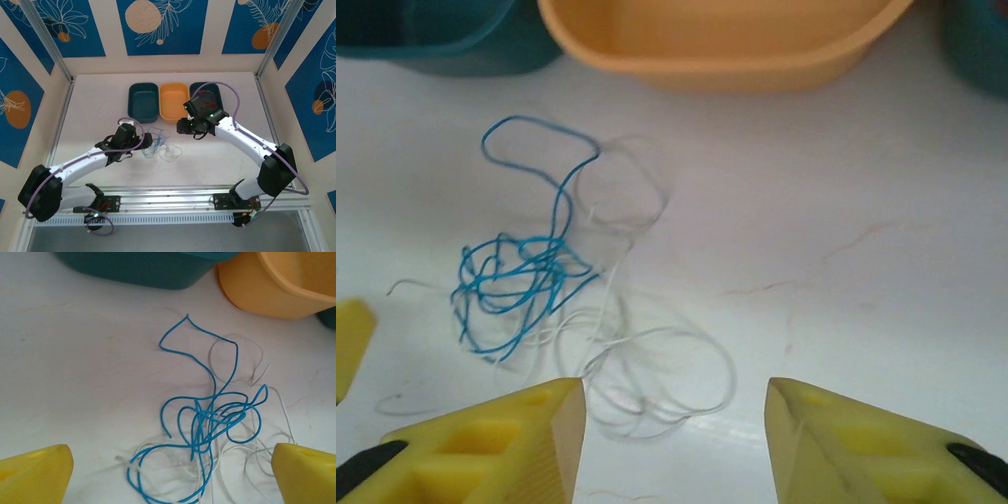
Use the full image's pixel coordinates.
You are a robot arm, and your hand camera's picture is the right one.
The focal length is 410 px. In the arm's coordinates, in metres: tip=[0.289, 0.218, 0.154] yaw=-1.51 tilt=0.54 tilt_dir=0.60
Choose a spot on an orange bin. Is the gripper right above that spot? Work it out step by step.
Orange bin: at (725, 32)
Spot straight below the gripper: (749, 310)
Error right in the image ≈ -0.012 m
Error up in the image ≈ 0.150 m
Image right, in the arm's axes = (cos(yaw), sin(yaw)) = (cos(-1.51), sin(-1.51)) = (0.061, -0.998)
Image up, in the arm's axes = (-sin(yaw), cos(yaw)) = (0.998, 0.061)
Move = error right × image right + error up × image up = -0.012 × (0.061, -0.998) + 0.150 × (0.998, 0.061) = (0.149, 0.021) m
Goal = tip + move = (0.289, 0.218) + (0.149, 0.021) = (0.438, 0.239) m
Distance to move = √(0.149² + 0.021²) = 0.150 m
Lined up (within 0.02 m)? 0.150 ≥ 0.02, so no
